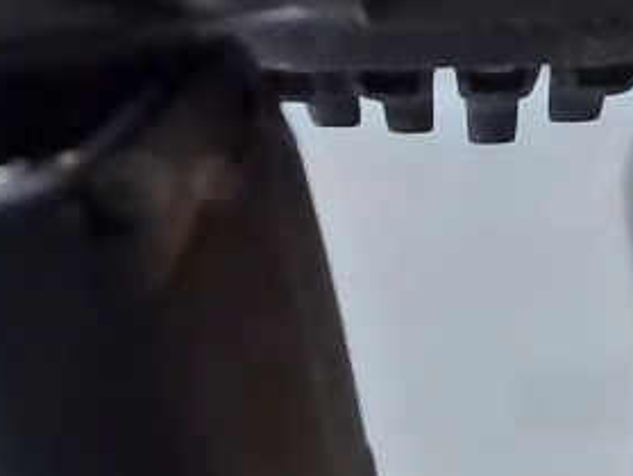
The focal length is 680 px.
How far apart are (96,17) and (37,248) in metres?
0.019

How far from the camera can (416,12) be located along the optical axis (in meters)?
0.057

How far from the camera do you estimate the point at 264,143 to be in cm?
6.2

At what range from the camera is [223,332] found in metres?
0.062

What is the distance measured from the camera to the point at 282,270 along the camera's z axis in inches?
2.63

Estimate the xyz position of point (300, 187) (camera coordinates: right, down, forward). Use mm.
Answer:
(-1, -5, 68)

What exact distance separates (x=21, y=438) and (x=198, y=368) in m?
0.014

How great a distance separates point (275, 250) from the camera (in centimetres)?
6.6

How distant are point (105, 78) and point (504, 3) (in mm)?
33

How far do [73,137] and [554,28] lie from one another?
0.041m

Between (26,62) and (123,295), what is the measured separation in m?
0.020

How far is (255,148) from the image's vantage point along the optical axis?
61 mm

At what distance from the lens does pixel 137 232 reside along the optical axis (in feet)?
0.175

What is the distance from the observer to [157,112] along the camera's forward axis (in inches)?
2.10

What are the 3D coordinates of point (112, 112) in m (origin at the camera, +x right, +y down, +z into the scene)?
(-0.015, -0.010, 0.053)

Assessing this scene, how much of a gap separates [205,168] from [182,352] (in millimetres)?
15

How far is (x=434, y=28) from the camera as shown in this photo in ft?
0.191

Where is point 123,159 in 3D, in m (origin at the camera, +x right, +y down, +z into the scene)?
(-0.014, -0.006, 0.052)
